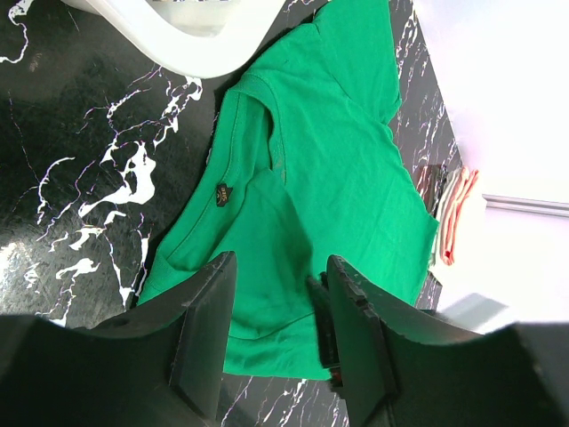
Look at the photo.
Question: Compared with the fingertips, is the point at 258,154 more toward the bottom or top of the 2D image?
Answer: top

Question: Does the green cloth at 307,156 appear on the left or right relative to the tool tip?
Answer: right

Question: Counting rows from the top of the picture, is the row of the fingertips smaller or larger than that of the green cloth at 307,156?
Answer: larger

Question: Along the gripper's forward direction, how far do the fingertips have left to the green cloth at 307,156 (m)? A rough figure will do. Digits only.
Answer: 0.19

